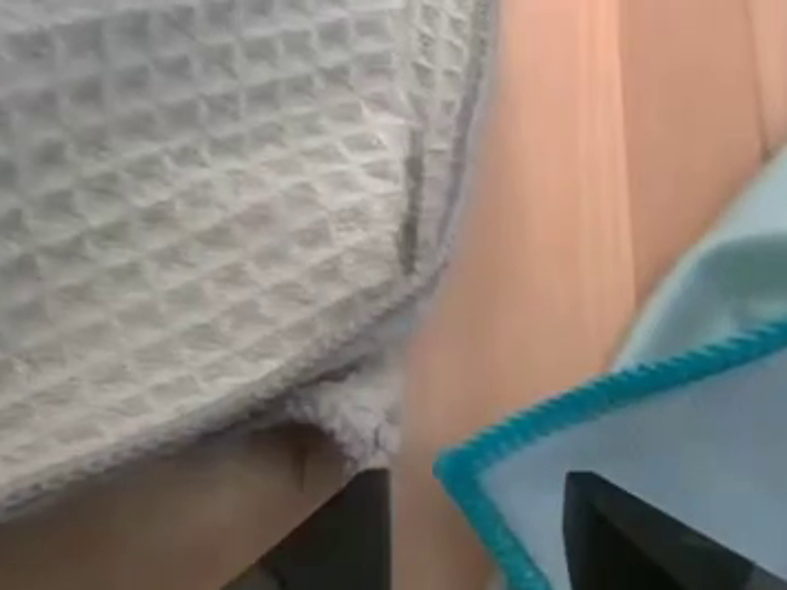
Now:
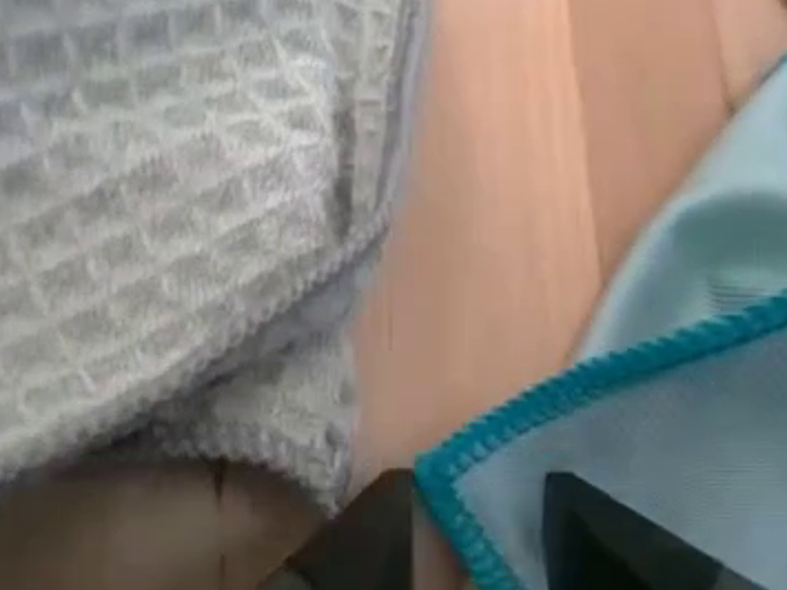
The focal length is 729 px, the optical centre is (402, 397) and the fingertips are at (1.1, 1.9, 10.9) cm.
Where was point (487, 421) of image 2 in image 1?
[514, 424]
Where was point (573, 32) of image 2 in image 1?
[622, 80]
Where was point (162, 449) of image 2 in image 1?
[259, 435]
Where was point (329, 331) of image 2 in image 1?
[395, 347]
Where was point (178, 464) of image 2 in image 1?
[271, 448]
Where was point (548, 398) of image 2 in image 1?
[575, 404]
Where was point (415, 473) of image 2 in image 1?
[439, 468]
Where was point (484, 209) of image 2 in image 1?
[531, 241]
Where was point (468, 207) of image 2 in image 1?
[517, 239]
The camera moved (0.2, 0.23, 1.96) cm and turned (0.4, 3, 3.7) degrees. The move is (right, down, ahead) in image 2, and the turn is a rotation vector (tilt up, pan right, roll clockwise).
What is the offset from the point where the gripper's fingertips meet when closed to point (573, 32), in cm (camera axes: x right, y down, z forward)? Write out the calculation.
In image 1: (622, 80)
Lens distortion: small
Corrected for the turn = (622, 80) rotated by (-0.4, -3, -3.7) degrees = (560, 78)
Parallax in y = 78 - 32 = 46 px
Pixels from centre = 78 - 397 = -319 px
Depth = (focal length * move down - pixels from centre * move ahead) / parallax = (729 * 0.23 - (-319) * 1.96) / 46 = (167.67 - (-625.24)) / 46 = 792.91 / 46 = 17.2 cm
Right of the camera = (x - centre x) * depth / focal length = (573 - 402) * 17.2 / 729 = 4.0 cm
Down from the camera = (y - centre y) * depth / focal length = (32 - 397) * 17.2 / 729 = -8.6 cm
Offset = (right, down, depth) - fingertips = (4.0, -8.6, 17.2) - (1.1, 1.9, 10.9) = (2.9, -10.5, 6.3) cm
Between the fingers? no
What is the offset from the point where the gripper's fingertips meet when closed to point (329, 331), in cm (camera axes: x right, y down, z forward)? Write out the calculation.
In image 1: (395, 347)
Lens distortion: small
Corrected for the turn = (395, 347) rotated by (-0.4, -3, -3.7) degrees = (354, 354)
Parallax in x = 354 - 329 = 25 px
Pixels from centre = 354 - 402 = -48 px
Depth = (focal length * move right - pixels from centre * move ahead) / parallax = (729 * 0.2 - (-48) * 1.96) / 25 = (145.8 - (-94.08)) / 25 = 239.88 / 25 = 9.6 cm
Right of the camera = (x - centre x) * depth / focal length = (329 - 402) * 9.6 / 729 = -1.0 cm
Down from the camera = (y - centre y) * depth / focal length = (331 - 397) * 9.6 / 729 = -0.9 cm
Offset = (right, down, depth) - fingertips = (-1.0, -0.9, 9.6) - (1.1, 1.9, 10.9) = (-2.1, -2.8, -1.3) cm
Between the fingers? no
